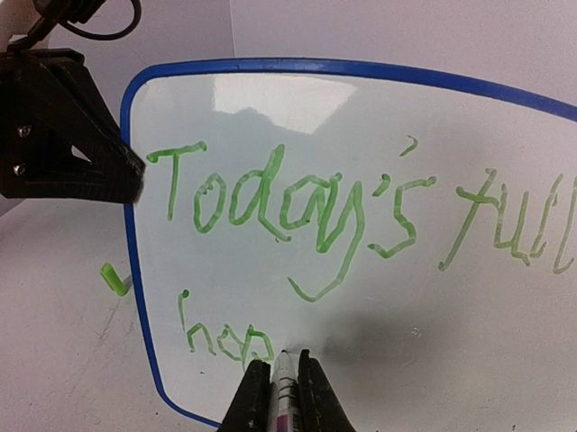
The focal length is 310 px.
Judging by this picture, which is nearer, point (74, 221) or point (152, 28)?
point (74, 221)

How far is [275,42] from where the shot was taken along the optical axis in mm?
602

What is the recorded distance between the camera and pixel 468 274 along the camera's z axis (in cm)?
9.8

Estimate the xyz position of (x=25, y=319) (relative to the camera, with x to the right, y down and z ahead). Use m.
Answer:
(-0.290, 0.117, 0.254)

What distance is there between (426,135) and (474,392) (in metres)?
0.12

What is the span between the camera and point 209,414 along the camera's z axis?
0.539 ft

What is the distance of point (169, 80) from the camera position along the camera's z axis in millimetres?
112

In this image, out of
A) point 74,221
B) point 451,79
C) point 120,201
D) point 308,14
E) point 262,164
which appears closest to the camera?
point 451,79

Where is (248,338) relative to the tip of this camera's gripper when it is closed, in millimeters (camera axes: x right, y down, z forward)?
(-18, 5, 39)

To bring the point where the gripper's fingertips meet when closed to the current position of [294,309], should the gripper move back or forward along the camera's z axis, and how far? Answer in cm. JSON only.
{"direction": "forward", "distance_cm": 2.7}

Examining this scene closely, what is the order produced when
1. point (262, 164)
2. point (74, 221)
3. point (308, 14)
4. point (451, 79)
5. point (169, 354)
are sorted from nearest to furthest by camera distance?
1. point (451, 79)
2. point (262, 164)
3. point (169, 354)
4. point (74, 221)
5. point (308, 14)

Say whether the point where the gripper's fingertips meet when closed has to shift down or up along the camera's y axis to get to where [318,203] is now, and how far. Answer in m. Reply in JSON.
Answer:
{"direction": "up", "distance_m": 0.055}

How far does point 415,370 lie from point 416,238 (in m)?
0.06

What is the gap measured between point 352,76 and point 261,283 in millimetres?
84

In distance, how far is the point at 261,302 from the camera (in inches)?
4.90

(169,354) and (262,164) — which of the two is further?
(169,354)

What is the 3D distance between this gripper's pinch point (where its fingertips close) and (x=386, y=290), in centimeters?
4.5

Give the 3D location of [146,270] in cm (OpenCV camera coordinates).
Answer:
(-6.8, 2.7, 14.3)

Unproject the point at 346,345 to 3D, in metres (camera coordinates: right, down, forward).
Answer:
(0.026, 0.053, 0.119)

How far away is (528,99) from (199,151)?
4.81 inches

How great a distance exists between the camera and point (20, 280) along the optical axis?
295 mm

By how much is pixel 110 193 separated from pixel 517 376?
209 millimetres

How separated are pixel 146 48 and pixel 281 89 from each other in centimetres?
59.4

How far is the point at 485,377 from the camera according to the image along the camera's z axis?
0.348 ft

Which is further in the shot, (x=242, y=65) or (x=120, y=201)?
(x=120, y=201)

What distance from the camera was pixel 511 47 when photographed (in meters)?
0.32

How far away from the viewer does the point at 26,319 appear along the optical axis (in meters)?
0.25
